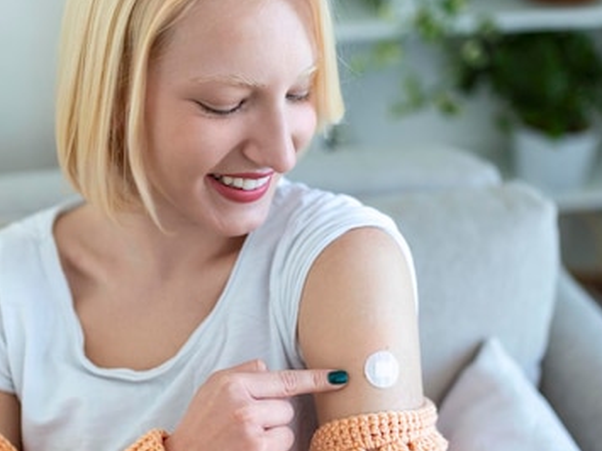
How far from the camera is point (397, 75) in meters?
2.19

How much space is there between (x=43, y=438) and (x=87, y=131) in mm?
356

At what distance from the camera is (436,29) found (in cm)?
181

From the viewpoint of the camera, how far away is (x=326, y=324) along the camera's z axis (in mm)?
900

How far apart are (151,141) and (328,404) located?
322mm

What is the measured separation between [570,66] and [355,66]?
52cm

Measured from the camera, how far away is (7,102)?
1.96 metres

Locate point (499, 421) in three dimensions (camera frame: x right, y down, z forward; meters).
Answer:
(0.26, 0.26, 1.17)

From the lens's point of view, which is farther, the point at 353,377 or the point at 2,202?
the point at 2,202

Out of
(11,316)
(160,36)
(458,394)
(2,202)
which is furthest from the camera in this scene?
(2,202)

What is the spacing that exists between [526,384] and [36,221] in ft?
2.30

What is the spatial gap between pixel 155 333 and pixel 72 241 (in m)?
0.17

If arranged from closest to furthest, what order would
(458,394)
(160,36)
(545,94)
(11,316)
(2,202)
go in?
(160,36)
(11,316)
(458,394)
(2,202)
(545,94)

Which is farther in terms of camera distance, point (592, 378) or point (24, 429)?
point (592, 378)

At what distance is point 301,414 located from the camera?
986 mm

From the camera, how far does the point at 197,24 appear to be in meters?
0.82

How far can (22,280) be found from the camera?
1.01 m

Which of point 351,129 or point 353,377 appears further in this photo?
point 351,129

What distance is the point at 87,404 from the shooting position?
97 centimetres

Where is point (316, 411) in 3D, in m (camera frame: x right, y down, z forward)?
(0.02, 0.20, 0.97)

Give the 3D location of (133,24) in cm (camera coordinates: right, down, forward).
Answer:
(-16, -19, 84)

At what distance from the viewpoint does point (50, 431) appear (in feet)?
3.22

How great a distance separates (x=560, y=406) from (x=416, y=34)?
101 cm
